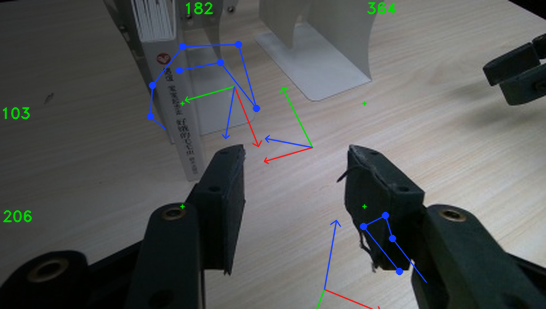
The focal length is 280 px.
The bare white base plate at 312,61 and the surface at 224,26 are 13 cm apart.
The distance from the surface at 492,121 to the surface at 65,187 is 41 cm.
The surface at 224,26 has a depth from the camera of 37 cm.
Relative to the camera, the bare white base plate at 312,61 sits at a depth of 34 cm.
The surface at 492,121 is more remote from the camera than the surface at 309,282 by 11 cm.
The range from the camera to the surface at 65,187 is 22 cm.
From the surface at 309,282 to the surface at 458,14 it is 47 cm.
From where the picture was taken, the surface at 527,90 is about 23 cm away.
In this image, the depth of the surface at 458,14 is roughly 43 cm.
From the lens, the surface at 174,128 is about 18 cm away.
